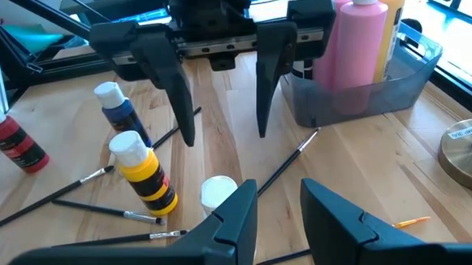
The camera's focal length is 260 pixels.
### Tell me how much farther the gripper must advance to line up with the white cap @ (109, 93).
Still 20.5cm.

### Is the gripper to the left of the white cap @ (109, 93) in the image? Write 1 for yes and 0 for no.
0

